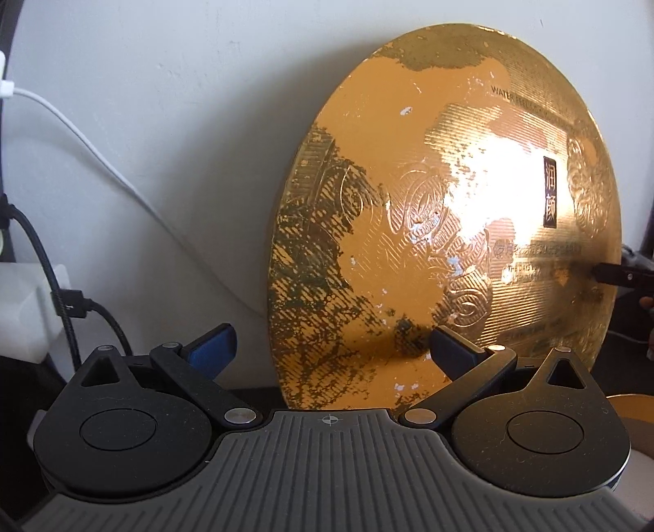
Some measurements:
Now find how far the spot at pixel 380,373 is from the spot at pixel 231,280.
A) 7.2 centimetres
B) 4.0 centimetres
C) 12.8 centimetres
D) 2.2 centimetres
C
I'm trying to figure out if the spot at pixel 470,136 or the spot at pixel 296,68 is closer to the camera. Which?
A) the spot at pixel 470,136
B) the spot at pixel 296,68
A
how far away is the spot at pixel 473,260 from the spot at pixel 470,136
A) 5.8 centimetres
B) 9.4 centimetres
A
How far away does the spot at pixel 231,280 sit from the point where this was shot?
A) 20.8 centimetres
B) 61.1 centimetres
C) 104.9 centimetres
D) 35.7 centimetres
A
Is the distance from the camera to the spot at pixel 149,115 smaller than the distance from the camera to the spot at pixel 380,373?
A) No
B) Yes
A
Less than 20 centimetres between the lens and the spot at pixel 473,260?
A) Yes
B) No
A
